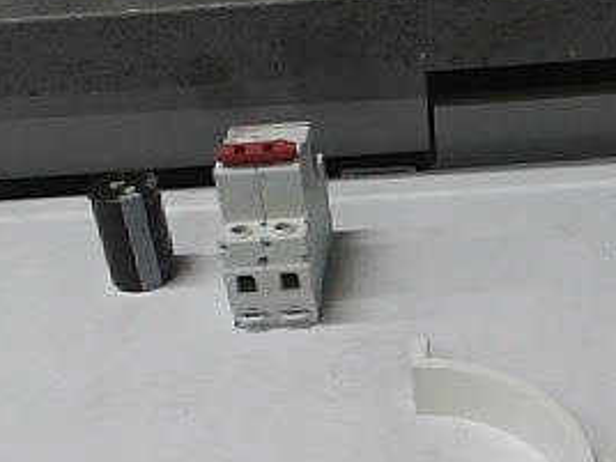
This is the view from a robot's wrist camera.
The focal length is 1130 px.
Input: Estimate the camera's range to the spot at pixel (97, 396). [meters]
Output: 0.441m or so.
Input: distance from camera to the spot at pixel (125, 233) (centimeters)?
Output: Roughly 49.5cm.
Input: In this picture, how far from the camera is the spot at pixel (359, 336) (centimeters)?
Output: Close to 45.3cm.
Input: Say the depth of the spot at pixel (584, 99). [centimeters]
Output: 55.4cm, roughly.
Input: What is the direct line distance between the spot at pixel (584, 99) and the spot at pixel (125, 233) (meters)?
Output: My estimate is 0.233m.
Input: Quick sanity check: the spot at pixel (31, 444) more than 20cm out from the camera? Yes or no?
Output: yes
